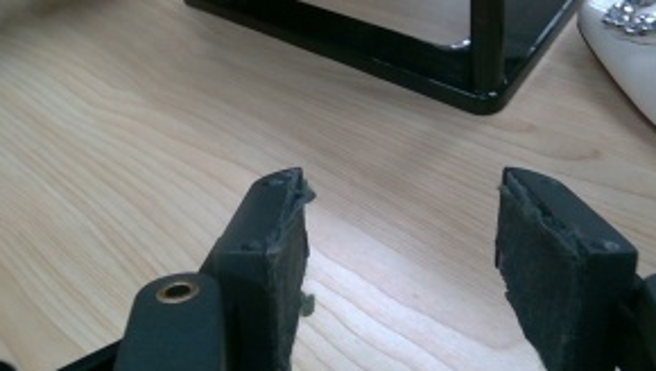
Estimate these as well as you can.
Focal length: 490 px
> Tell me which of pixel <44, 243> and pixel <297, 356> sits nearer to the lens. Reply in plain English.
Pixel <297, 356>, I think.
> Quick one: pixel <7, 145> nearer the lens than pixel <109, 338>?
nope
> Say the depth of pixel <179, 80>. Reply in plain English.
33.1 cm.
> Pixel <455, 326> is less than 8 cm from camera, true?
nope
> distance from camera to pixel <473, 338>? Reply in plain English.
The depth is 19.0 cm.
